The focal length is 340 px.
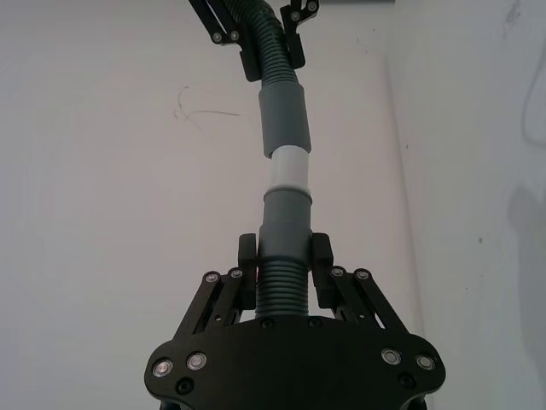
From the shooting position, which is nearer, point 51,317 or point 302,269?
point 302,269

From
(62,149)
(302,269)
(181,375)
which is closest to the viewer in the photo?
(181,375)

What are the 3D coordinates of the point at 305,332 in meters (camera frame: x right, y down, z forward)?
(0.011, 0.043, 0.114)

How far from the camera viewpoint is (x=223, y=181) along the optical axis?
0.519 metres

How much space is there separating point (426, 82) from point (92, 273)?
50.5 cm

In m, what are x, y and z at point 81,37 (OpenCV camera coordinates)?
(-0.339, -0.300, 0.590)

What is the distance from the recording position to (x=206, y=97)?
56.2 centimetres

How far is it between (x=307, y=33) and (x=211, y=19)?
48.1 cm

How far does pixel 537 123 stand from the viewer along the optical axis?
193mm

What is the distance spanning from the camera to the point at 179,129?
54.3 centimetres

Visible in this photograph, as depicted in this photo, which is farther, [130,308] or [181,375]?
[130,308]

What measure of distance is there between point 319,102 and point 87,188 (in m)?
0.395

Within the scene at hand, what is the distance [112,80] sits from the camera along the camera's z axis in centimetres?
56.6

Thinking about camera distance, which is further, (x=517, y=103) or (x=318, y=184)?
(x=318, y=184)

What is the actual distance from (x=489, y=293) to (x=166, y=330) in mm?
379

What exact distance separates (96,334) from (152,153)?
0.892 ft

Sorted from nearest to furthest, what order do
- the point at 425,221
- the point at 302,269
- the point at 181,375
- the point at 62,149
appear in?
the point at 181,375
the point at 302,269
the point at 425,221
the point at 62,149

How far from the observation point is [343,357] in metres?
0.105

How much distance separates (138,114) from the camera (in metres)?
0.548

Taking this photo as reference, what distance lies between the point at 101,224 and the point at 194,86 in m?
0.270

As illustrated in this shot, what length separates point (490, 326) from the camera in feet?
0.756

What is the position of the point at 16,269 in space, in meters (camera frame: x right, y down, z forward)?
(-0.360, 0.089, 0.468)

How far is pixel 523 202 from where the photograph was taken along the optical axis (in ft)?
0.658
